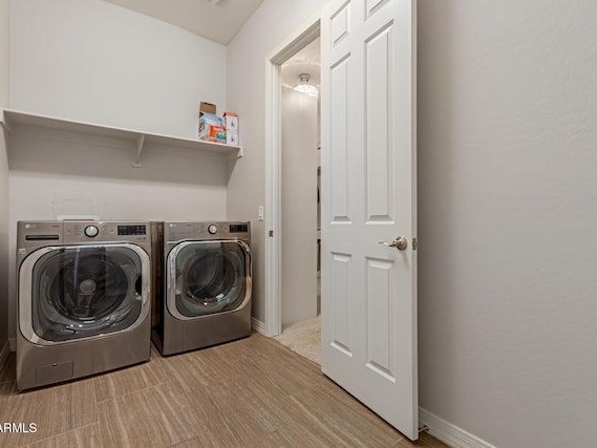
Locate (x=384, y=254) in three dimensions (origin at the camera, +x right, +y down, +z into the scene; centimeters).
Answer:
(39, 14, 138)

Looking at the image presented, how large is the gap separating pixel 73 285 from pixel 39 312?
0.19 m

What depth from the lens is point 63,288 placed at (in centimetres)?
171

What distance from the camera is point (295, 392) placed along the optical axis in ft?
5.32

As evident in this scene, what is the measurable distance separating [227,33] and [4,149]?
2.02m

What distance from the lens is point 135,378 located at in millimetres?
1775

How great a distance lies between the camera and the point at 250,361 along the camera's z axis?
198cm

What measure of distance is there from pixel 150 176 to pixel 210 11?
1493 mm

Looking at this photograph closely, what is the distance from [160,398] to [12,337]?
1414 mm

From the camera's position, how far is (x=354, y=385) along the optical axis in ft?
5.11

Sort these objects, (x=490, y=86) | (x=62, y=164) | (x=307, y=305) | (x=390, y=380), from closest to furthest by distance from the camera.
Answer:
(x=490, y=86) → (x=390, y=380) → (x=62, y=164) → (x=307, y=305)

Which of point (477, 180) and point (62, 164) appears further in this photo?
point (62, 164)

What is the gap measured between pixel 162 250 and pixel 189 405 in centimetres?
106

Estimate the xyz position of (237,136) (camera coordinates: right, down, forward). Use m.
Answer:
(-0.57, -0.81, 2.79)

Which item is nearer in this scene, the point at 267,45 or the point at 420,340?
the point at 420,340

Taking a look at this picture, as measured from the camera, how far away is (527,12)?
104cm

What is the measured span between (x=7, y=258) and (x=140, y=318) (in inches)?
41.0

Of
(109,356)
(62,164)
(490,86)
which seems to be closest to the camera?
(490,86)

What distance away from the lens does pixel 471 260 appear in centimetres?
119

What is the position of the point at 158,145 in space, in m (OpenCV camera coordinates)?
(-1.23, -0.69, 2.64)

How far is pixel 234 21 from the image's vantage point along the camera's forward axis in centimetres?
269

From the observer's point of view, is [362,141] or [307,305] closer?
[362,141]

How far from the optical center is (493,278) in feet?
3.69
